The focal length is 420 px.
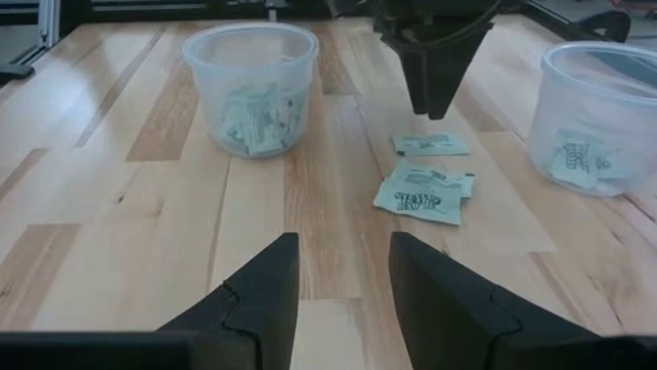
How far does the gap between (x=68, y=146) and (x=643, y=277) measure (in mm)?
443

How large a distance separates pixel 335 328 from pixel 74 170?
0.25m

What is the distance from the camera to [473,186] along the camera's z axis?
0.33m

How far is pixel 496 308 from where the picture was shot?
2.67 inches

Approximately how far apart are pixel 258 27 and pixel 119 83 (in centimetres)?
21.6

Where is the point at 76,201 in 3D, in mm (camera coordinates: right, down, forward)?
(-188, 13, 300)

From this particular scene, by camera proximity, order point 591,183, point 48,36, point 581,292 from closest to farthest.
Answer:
point 581,292 < point 591,183 < point 48,36

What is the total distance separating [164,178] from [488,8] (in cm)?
26.0

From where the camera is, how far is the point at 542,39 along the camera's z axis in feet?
2.00

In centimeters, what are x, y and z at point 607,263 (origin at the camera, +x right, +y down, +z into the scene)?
(17.4, 4.9, 27.0)

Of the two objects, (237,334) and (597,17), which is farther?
(597,17)

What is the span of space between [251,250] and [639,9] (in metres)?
4.54

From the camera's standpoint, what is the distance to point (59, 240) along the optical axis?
0.27 meters

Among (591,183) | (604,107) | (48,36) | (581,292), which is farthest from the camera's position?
(48,36)

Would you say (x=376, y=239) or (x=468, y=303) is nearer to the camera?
(x=468, y=303)

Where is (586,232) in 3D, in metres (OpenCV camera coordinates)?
(0.175, 0.032, 0.293)

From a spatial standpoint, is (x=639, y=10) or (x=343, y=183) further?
(x=639, y=10)

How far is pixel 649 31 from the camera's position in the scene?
3.48 meters

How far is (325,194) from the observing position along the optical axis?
31.6 centimetres

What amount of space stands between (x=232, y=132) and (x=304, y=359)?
0.619 ft

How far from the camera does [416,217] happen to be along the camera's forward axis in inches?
11.74

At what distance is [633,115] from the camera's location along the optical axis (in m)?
0.27

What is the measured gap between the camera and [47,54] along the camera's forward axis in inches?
21.14
